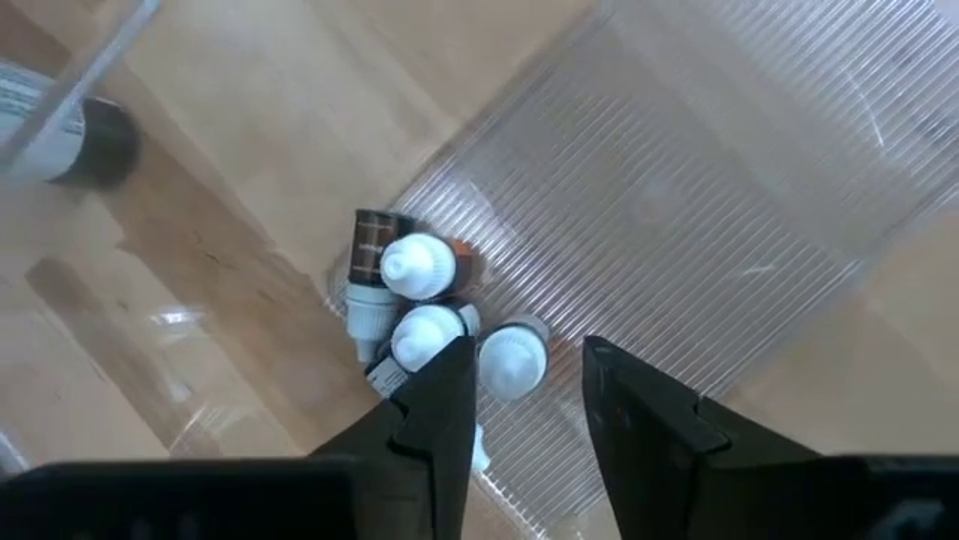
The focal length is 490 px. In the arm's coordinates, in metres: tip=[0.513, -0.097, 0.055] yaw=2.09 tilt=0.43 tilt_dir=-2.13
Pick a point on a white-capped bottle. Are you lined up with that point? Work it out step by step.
White-capped bottle: at (514, 351)
Where the gripper would land: (545, 338)
Error right in the image: about -0.009 m
Error up in the image: about -0.003 m
Image right, in the arm's axes = (cos(yaw), sin(yaw)) = (cos(2.09), sin(2.09)) = (-0.496, 0.868)
Image up, in the arm's axes = (-sin(yaw), cos(yaw)) = (-0.868, -0.496)
Move = error right * image right + error up * image up = -0.009 * (-0.496, 0.868) + (-0.003) * (-0.868, -0.496) = (0.007, -0.006) m
Target = tip + move = (0.513, -0.097) + (0.007, -0.006) = (0.520, -0.103) m
Length of the move = sqrt(0.007^2 + (-0.006)^2) = 0.009 m
Lined up (within 0.02 m)? 0.009 < 0.02, so yes
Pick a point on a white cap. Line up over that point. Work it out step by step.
White cap: at (417, 263)
Where the gripper would land: (545, 338)
Error right in the image: about -0.034 m
Error up in the image: about 0.022 m
Image right, in the arm's axes = (cos(yaw), sin(yaw)) = (cos(2.09), sin(2.09)) = (-0.496, 0.868)
Image up, in the arm's axes = (-sin(yaw), cos(yaw)) = (-0.868, -0.496)
Move = error right * image right + error up * image up = -0.034 * (-0.496, 0.868) + 0.022 * (-0.868, -0.496) = (-0.002, -0.040) m
Target = tip + move = (0.513, -0.097) + (-0.002, -0.040) = (0.511, -0.137) m
Length of the move = sqrt((-0.002)^2 + (-0.040)^2) = 0.040 m
Lined up before the move (within 0.02 m)? 0.040 >= 0.02, so no
